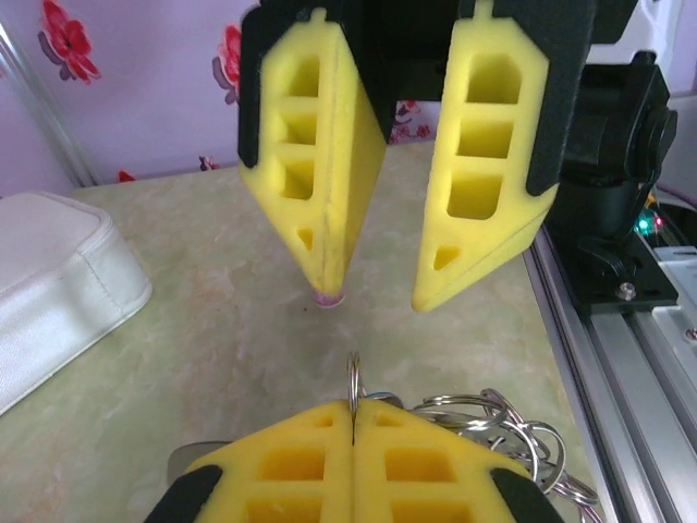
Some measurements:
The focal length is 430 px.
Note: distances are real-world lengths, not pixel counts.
The segment joining the point at column 340, row 142 and the point at column 382, row 449 has a length of 7 centimeters.
The z-distance from the camera to the point at column 382, row 449 is 7 centimeters.
Looking through the camera, the point at column 354, row 39 is about 11 centimeters away.
The camera sees the point at column 205, row 49 at a depth of 65 centimeters.
